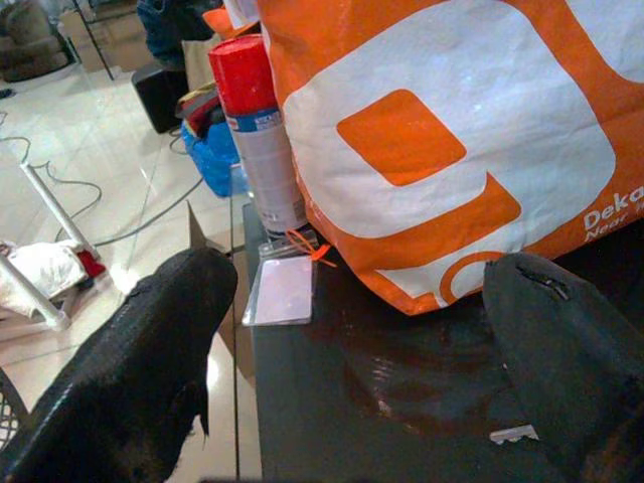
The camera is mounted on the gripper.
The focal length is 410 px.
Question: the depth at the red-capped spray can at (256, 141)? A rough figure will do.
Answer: 36 cm.

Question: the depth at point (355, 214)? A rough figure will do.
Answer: 28 cm.

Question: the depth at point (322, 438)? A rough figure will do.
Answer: 28 cm.

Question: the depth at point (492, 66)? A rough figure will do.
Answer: 22 cm.

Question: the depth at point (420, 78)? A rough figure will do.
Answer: 22 cm.

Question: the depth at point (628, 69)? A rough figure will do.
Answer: 23 cm.

